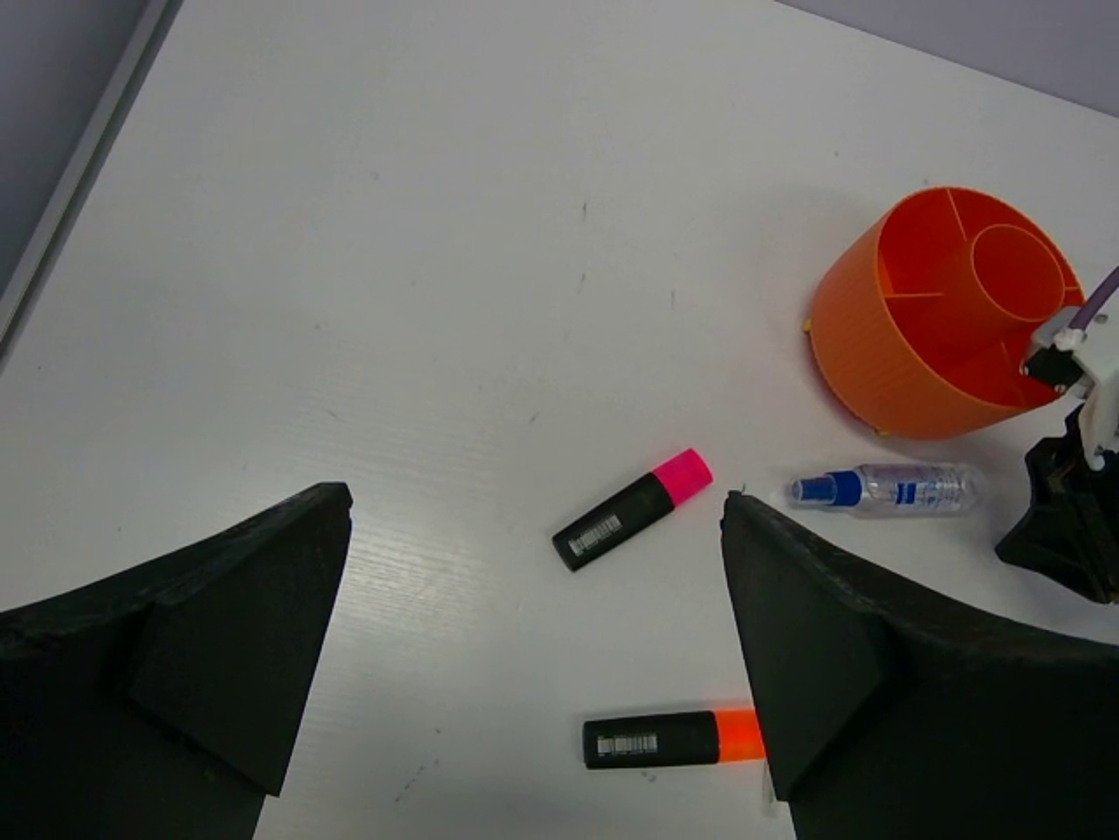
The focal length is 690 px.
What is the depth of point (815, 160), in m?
0.534
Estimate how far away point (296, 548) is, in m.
0.122
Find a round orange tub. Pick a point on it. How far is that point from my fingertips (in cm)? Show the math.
Where the fingertips would meet: at (531, 503), depth ≈ 14.9 cm
Round orange tub: at (875, 359), depth ≈ 40.8 cm
Ahead = object depth - fingertip depth = 40.8 - 14.9 = 25.9 cm
Right of the fingertips ≈ 19.4 cm
Down from the fingertips ≈ -5.7 cm
Total distance = sqrt(ahead^2 + right^2 + down^2) = sqrt(25.9^2 + 19.4^2 + (-5.7)^2) = 32.9 cm
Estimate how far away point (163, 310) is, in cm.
39.4
